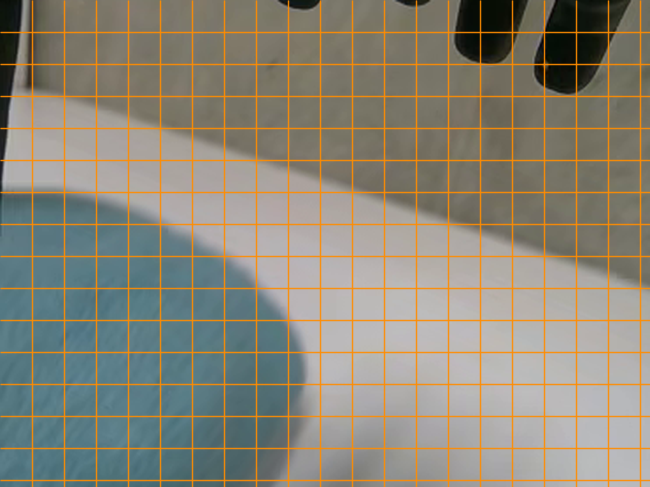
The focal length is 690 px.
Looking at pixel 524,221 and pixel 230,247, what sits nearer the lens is pixel 230,247.
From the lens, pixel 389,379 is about 41.2 centimetres away.
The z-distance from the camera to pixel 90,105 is 83.8 centimetres.
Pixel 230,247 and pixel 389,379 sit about 17.2 centimetres from each other.
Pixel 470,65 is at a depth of 62.4 centimetres.
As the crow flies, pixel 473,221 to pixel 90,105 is 49.0 centimetres.
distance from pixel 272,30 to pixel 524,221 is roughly 31.5 centimetres
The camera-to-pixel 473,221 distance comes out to 65.5 centimetres.
